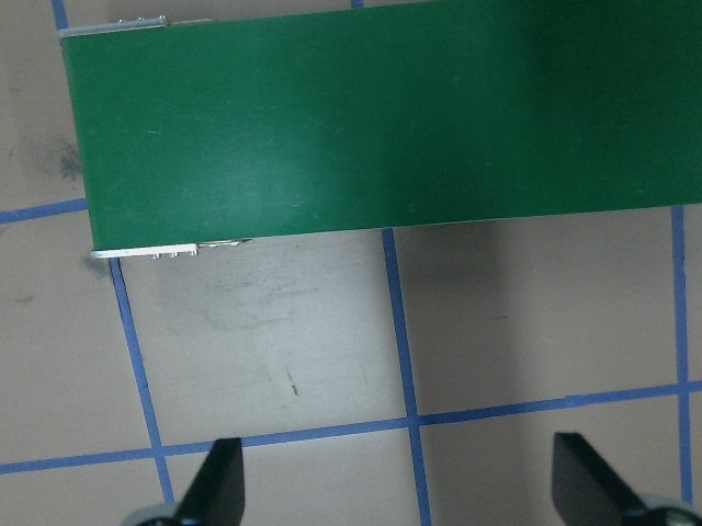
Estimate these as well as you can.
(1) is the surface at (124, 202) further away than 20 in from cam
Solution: Nope
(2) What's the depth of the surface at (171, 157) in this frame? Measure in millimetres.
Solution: That's 362 mm.
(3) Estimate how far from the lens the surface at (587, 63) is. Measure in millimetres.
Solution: 351 mm.
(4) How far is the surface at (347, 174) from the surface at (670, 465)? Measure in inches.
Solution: Best guess: 15.8 in.
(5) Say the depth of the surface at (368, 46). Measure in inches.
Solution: Around 13.8 in.
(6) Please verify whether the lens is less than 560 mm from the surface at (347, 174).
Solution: Yep
